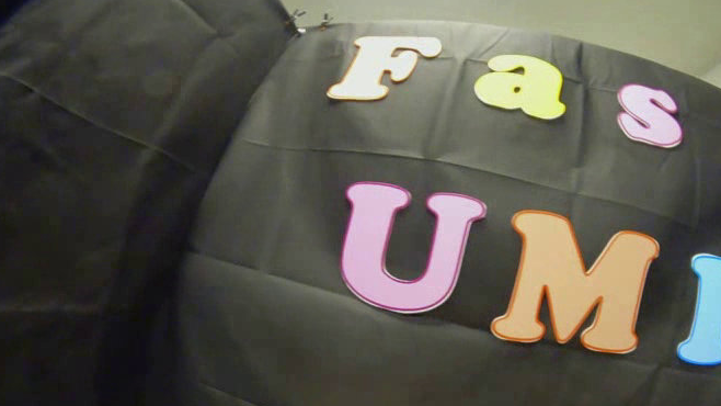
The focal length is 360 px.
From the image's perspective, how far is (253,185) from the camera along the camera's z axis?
90.0cm

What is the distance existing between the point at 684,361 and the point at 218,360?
1.082 meters

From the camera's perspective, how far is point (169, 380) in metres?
0.762

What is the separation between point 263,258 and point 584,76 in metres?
0.955

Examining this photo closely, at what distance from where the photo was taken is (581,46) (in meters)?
0.738

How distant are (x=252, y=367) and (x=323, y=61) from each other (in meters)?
1.027

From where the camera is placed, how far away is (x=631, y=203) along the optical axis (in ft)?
1.841

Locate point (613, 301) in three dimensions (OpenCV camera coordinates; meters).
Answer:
(0.483, 0.188, 0.512)

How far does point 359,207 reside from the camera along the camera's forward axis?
78.0cm

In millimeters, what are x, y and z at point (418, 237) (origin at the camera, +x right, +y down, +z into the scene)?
(119, 80, 708)

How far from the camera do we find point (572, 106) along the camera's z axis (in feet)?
2.280

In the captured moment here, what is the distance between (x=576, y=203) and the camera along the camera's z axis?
1.989 ft

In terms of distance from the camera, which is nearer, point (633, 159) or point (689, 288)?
point (689, 288)

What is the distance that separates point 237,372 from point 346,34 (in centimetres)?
121.7

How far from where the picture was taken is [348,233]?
0.765 metres

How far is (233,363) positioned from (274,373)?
11.9 centimetres

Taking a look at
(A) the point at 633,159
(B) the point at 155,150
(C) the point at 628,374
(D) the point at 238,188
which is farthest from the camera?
(D) the point at 238,188

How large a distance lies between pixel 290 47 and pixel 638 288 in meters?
1.330

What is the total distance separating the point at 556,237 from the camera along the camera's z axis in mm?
593

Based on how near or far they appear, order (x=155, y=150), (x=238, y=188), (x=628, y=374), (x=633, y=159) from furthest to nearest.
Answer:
1. (x=238, y=188)
2. (x=155, y=150)
3. (x=633, y=159)
4. (x=628, y=374)

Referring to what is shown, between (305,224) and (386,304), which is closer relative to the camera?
(386,304)

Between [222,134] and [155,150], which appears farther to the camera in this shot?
[222,134]

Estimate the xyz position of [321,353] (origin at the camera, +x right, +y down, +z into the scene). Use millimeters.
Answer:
(-90, 350, 659)
